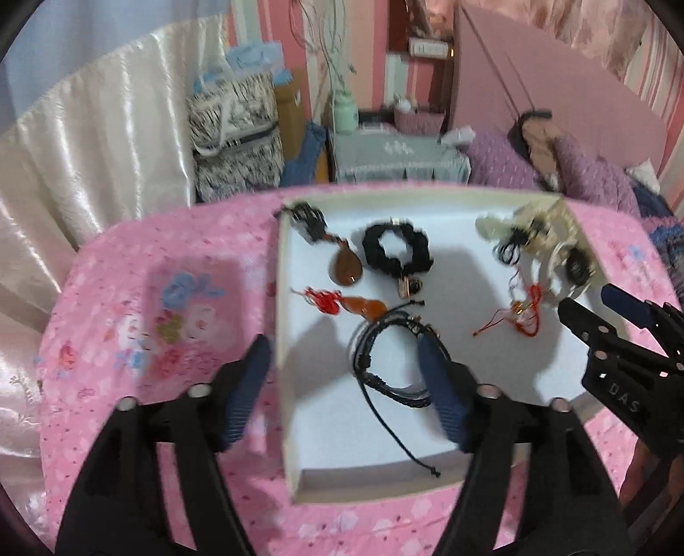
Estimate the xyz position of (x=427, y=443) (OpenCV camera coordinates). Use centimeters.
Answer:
(6.0, 11.8, 15.9)

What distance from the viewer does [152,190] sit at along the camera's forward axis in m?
0.430

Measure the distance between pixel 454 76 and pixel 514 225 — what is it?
0.824 meters

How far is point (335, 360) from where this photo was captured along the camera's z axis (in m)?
0.193

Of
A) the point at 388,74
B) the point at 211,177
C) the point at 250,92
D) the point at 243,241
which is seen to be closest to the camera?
the point at 243,241

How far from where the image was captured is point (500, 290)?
21.8 cm

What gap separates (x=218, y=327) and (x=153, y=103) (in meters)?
0.442

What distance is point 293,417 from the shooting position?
0.538 feet

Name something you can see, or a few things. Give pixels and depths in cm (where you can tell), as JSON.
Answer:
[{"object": "white tray", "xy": [284, 386], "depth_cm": 16.0}, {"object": "black scrunchie", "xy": [396, 246], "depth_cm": 24.4}, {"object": "black cord bracelet", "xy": [389, 364]}]

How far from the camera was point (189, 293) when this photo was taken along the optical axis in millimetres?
213

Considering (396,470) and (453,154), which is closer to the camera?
(396,470)

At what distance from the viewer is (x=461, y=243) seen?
24.5 cm

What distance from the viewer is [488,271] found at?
0.749 feet

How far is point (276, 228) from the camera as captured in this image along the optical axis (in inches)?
10.19

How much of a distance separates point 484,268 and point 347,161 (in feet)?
2.293

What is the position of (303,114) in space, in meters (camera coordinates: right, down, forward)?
(-0.148, -0.627, 0.890)

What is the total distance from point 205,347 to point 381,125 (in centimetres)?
102.1

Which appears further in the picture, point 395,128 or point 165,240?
point 395,128
